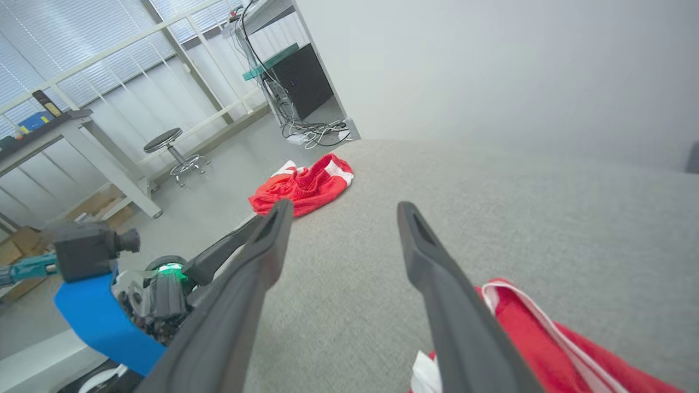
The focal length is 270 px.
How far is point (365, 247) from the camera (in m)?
0.336
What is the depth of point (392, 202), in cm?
38.5
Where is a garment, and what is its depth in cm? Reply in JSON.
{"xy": [312, 186], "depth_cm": 46.9}
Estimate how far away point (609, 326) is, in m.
0.181
